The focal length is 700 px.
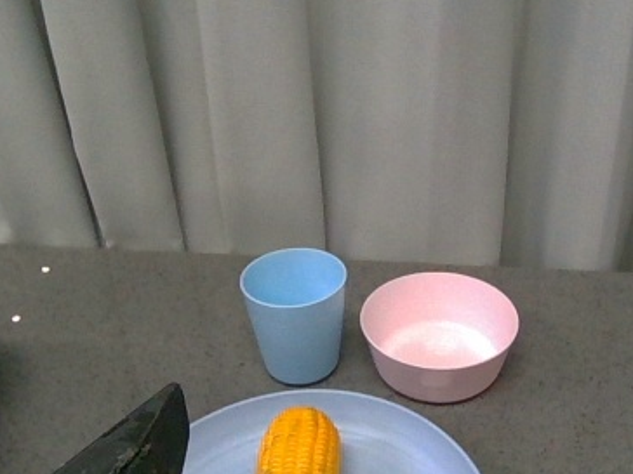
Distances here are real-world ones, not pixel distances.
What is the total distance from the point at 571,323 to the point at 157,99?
0.416 meters

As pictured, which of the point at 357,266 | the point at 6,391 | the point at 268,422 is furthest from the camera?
the point at 357,266

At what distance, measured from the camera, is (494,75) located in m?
0.571

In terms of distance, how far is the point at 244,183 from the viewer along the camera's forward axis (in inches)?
25.65

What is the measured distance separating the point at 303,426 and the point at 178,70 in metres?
0.350

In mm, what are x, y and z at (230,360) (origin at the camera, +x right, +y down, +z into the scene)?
(-67, 98, 559)

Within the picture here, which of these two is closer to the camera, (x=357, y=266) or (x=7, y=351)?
(x=7, y=351)

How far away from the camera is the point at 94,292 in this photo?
25.75 inches

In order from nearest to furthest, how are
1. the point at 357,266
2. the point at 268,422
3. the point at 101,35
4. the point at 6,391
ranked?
the point at 268,422, the point at 6,391, the point at 101,35, the point at 357,266

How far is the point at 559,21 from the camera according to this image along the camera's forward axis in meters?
0.554

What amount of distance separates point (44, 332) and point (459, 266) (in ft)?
1.221

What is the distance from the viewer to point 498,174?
623mm

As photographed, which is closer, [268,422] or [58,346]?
[268,422]

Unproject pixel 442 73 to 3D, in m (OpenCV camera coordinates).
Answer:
(0.104, -0.134, 0.562)

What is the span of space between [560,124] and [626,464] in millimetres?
298

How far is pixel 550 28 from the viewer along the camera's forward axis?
561 millimetres

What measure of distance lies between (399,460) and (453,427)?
0.056 metres

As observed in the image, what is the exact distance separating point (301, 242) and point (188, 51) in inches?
7.96

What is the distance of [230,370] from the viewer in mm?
547

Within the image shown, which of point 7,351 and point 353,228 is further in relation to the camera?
point 353,228

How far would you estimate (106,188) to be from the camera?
670 mm

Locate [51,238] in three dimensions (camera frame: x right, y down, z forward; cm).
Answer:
(-26.3, 0.2, 72.9)

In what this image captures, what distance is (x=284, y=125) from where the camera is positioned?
61.2cm
